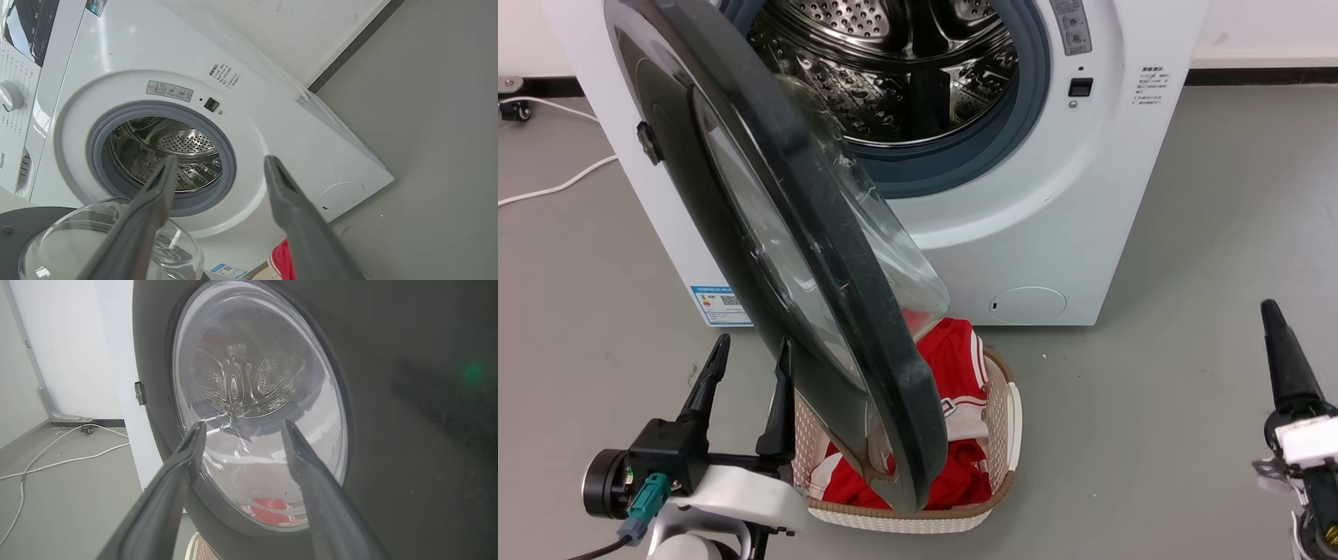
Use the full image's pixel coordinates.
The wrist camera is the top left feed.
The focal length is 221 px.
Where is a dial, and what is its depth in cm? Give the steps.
Pixel: (9, 95)
Edges: (4, 81), (16, 109)
Apparent size = sqrt((16 - 4)^2 + (109 - 81)^2) = 30 px
Real size ≈ 5.4 cm
Distance = focal length * real size / apparent size = 221 * 5.4 / 30 = 39.8 cm
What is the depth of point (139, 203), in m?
0.083
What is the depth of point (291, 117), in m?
0.416
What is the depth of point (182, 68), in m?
0.365
